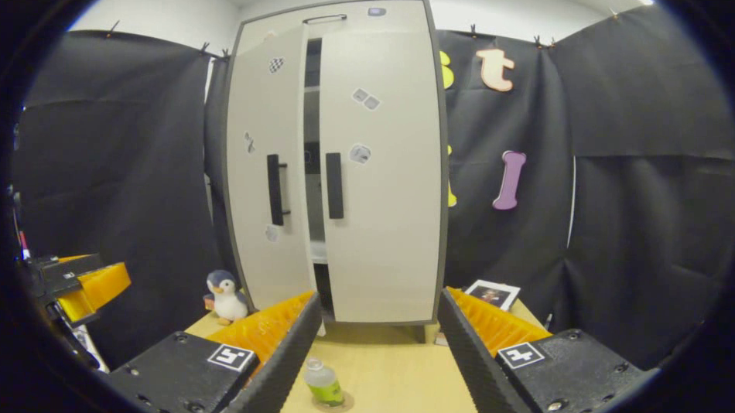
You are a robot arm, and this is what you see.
Operator: The spot at (165, 215) and the spot at (428, 269): which one is nearer to the camera?
Robot: spot at (428, 269)
Operator: Is it the toy penguin seen at (227, 295) or the spot at (426, 185) that's farther from the camera?
Robot: toy penguin seen at (227, 295)
Operator: Is the spot at (337, 342) at less than 25 centimeters from the camera?
Robot: no
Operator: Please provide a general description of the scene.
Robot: A tall, pale cabinet decorated with stickers stands behind a light wooden surface, with one of its doors slightly ajar. Black curtains surround the area, and colourful letters are attached to those on the right. A toy penguin and a small bottle with a green label are in front of the cabinet, while gripper fingers with orange parts extend into the foreground.
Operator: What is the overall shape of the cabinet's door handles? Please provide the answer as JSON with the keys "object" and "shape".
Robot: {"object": "door handles", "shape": "long, straight vertical bars"}
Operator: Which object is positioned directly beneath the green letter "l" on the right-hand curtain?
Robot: The letter "l" on the right is purple rather than green, and a white-bordered card or picture lies below it.
